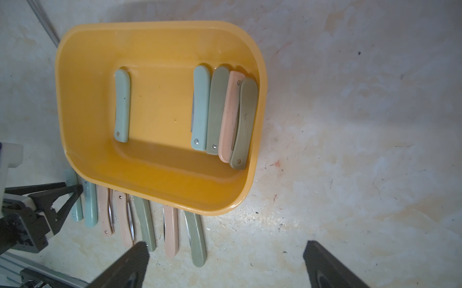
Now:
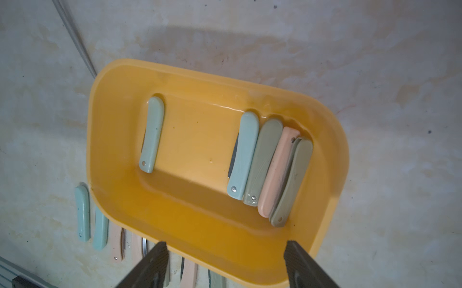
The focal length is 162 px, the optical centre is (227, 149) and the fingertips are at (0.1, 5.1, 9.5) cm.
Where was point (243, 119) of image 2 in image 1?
[195, 72]
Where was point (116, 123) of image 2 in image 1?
[85, 94]
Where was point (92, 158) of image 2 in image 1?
[63, 123]
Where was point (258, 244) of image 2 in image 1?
[222, 188]
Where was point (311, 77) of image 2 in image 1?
[249, 24]
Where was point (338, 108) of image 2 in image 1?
[277, 47]
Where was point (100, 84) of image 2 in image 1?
[63, 52]
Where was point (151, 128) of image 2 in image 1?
[119, 98]
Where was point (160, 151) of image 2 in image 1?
[131, 121]
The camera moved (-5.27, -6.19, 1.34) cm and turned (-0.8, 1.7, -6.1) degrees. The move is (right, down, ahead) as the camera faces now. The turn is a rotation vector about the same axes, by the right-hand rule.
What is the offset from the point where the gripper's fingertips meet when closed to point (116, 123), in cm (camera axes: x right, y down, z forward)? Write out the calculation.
In image 1: (85, 94)
Lens distortion: small
Corrected for the turn = (85, 94) rotated by (0.8, -1.7, 6.1) degrees = (83, 74)
Shift in y = 74 - 123 = -49 px
Pixels from centre = 74 - 149 = -75 px
Depth = (focal length * move down - pixels from centre * move ahead) / shift = (162 * (-6.19) - (-75) * 1.34) / (-49) = (-1002.78 - (-100.5)) / (-49) = -902.28 / (-49) = 18.4 cm
Right of the camera: about -12.6 cm
Down from the camera: about -2.8 cm
Offset = (right, down, depth) - fingertips = (-12.6, -2.8, 18.4) - (0.1, 5.1, 9.5) = (-12.7, -7.9, 8.9) cm
If I closed now, would that point be between the fingertips? no
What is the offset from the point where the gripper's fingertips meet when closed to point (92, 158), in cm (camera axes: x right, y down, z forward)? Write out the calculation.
In image 1: (63, 123)
Lens distortion: small
Corrected for the turn = (63, 123) rotated by (0.8, -1.7, 6.1) degrees = (56, 102)
Shift in y = 102 - 158 = -56 px
Pixels from centre = 102 - 149 = -47 px
Depth = (focal length * move down - pixels from centre * move ahead) / shift = (162 * (-6.19) - (-47) * 1.34) / (-56) = (-1002.78 - (-62.98)) / (-56) = -939.8 / (-56) = 16.8 cm
Right of the camera: about -14.1 cm
Down from the camera: about 0.8 cm
Offset = (right, down, depth) - fingertips = (-14.1, 0.8, 16.8) - (0.1, 5.1, 9.5) = (-14.2, -4.3, 7.3) cm
If I closed now, would that point be between the fingertips? no
